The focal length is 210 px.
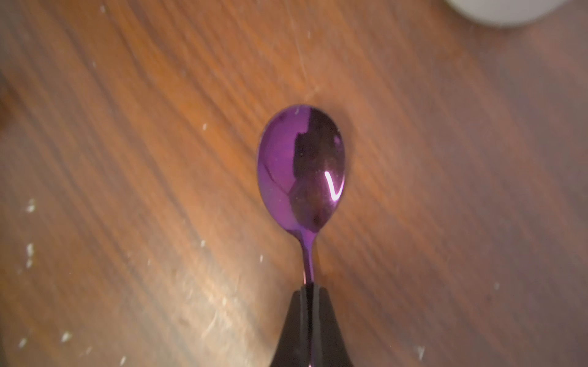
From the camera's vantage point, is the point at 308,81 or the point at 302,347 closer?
the point at 302,347

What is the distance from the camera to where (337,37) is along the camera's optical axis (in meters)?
0.106

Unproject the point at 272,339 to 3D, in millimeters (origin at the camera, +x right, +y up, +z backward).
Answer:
(-13, -71, -100)

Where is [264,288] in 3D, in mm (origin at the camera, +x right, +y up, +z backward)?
(-17, -48, -101)

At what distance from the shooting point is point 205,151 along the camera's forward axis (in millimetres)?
104

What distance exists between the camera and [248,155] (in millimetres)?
104

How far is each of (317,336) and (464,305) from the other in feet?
0.262

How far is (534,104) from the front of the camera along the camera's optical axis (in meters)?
0.103

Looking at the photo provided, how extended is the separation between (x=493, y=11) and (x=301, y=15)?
92 millimetres

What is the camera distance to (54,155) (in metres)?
0.107

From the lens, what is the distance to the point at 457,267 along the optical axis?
10.0 cm

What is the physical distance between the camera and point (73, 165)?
106 mm

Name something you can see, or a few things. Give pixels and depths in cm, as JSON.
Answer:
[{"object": "purple spoon", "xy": [300, 168], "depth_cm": 9.5}]

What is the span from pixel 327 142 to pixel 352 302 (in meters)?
0.073

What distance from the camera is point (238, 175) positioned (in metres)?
0.104

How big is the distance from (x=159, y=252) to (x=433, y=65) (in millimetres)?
164
